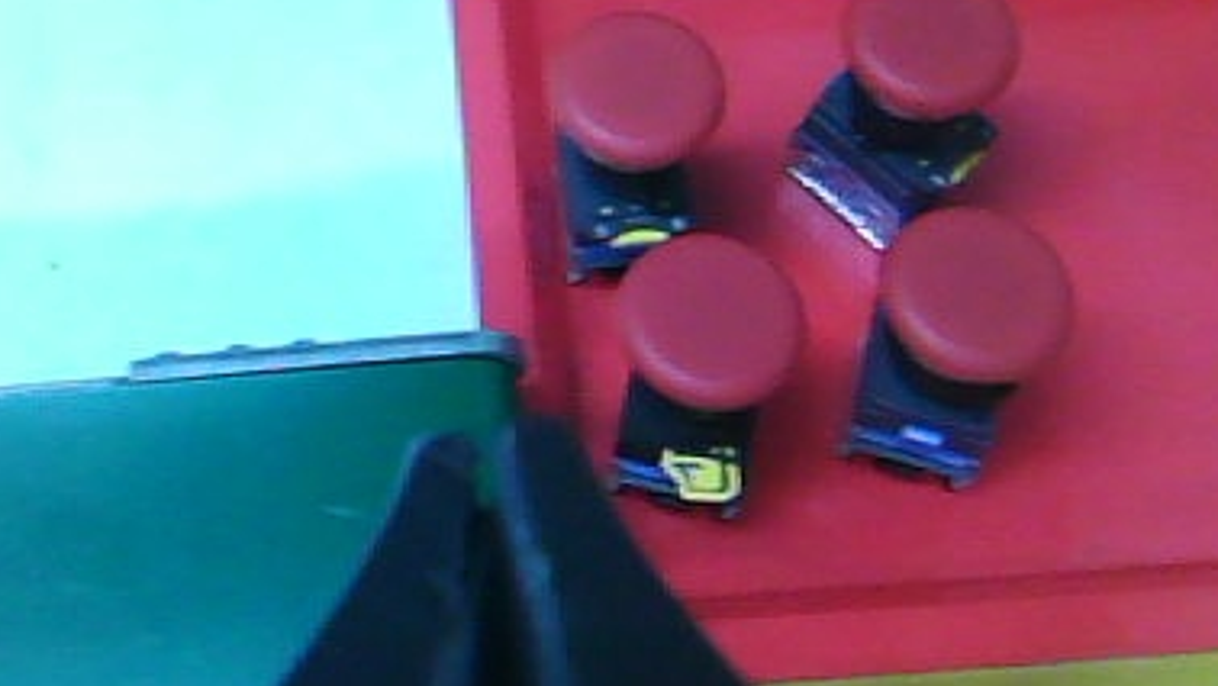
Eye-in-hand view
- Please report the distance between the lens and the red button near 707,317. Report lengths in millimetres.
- 317 millimetres
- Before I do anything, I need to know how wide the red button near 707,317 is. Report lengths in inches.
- 1.4 inches
